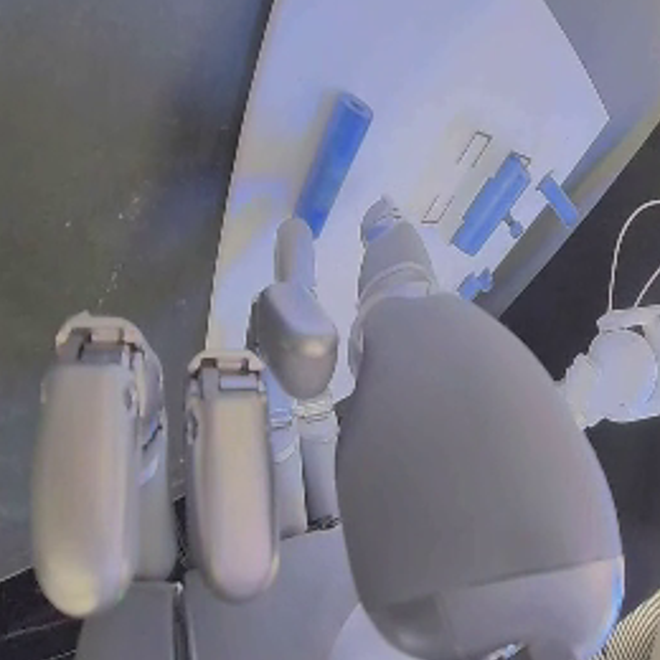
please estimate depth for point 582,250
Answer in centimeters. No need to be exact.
62 centimeters
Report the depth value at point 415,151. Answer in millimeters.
158 millimeters
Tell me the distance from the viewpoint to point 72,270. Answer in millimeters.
108 millimeters
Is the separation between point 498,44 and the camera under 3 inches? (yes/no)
No
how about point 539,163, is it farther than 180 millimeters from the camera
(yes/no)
Yes
